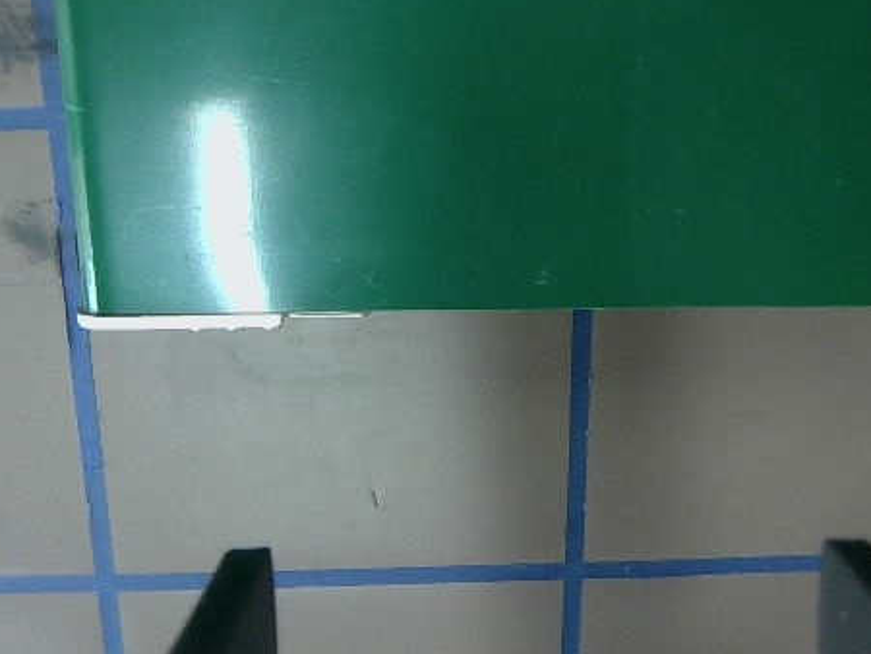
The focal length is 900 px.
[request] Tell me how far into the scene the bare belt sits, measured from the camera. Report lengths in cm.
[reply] Measured from the camera, the bare belt is 34.4 cm away.
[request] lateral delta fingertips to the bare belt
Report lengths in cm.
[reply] To be in line with the bare belt, the fingertips should slide 3.0 cm to the right.
